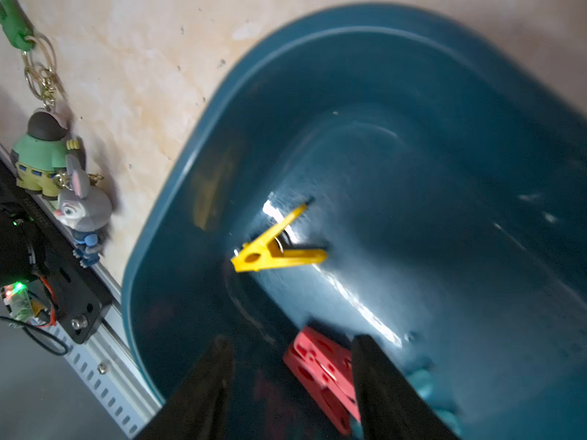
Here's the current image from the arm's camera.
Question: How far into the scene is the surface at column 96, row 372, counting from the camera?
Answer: 23.8 centimeters

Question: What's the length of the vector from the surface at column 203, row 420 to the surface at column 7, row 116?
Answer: 29.5 centimeters

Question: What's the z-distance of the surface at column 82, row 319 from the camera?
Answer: 20.9 centimeters

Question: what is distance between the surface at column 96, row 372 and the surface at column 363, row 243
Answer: 28.4 centimeters

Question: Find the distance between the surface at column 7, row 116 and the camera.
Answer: 20.6 centimeters

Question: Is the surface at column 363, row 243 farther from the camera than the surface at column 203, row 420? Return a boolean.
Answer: true

